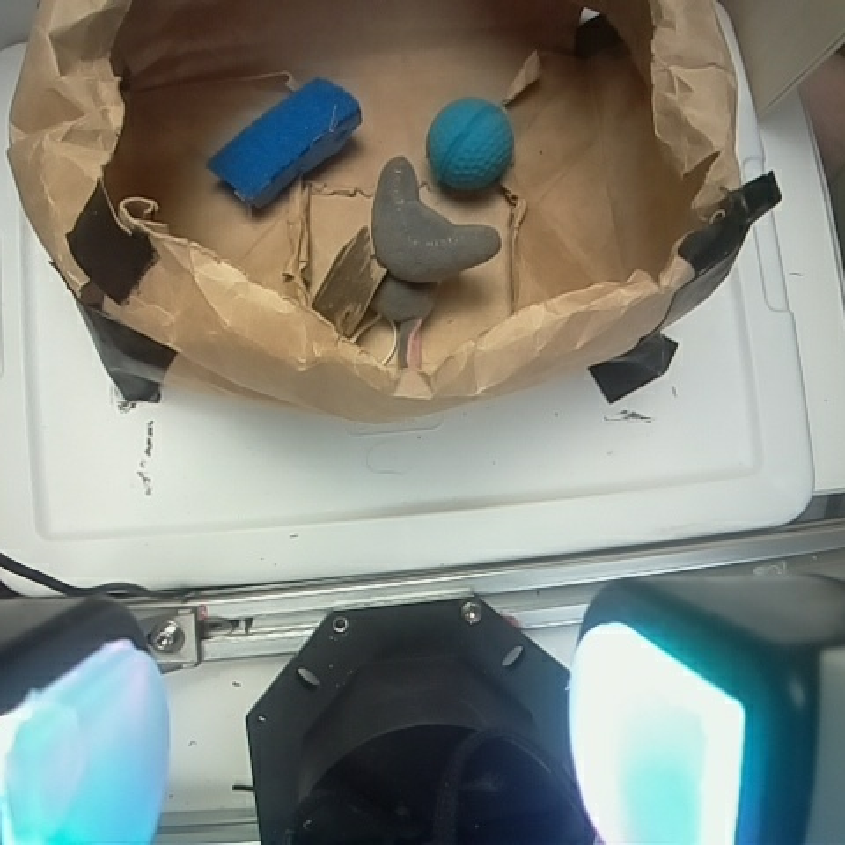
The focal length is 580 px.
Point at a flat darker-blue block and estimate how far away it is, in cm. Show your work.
Location: (284, 139)
Endpoints: (229, 186), (350, 95)
Size in pixels = sqrt((350 - 229)^2 + (186 - 95)^2) = 151 px
True size ≈ 6.9 cm
Depth = focal length * true size / size in pixels = 580 * 6.9 / 151 = 26.5 cm
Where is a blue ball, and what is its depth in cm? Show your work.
Location: (469, 143)
Endpoints: (470, 97), (470, 192)
Size in pixels = 192 - 97 = 95 px
True size ≈ 4.1 cm
Depth = focal length * true size / size in pixels = 580 * 4.1 / 95 = 25.0 cm
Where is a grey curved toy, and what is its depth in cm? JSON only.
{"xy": [423, 229], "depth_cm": 24.6}
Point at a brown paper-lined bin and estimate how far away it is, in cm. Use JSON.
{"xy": [337, 360], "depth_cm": 16.0}
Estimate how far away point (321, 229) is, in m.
0.287
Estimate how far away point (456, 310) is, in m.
0.282
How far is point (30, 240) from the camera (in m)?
0.293
